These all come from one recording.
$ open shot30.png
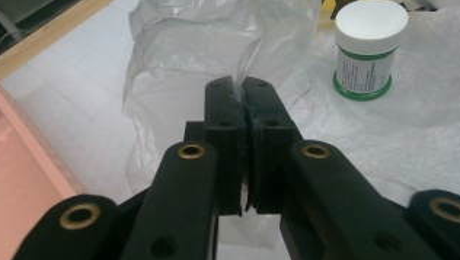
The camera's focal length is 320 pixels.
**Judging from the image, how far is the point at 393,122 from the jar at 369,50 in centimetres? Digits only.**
5.2

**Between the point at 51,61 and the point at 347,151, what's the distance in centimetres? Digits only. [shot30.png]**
31.5

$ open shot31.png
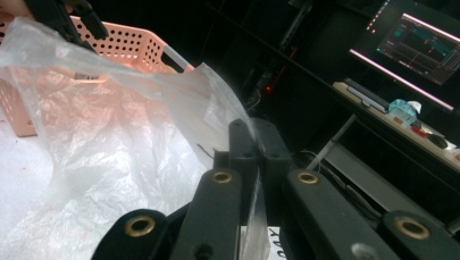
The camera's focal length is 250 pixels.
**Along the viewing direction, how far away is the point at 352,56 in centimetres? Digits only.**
144.6

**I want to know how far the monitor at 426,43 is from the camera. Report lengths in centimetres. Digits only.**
124.9

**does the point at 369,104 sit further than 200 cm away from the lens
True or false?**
False

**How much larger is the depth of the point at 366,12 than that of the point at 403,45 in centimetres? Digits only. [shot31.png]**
36.4

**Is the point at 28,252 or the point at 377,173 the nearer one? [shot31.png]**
point at 28,252

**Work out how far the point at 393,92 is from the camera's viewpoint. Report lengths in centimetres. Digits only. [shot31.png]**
150.6

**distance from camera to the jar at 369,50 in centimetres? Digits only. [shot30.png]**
18.9

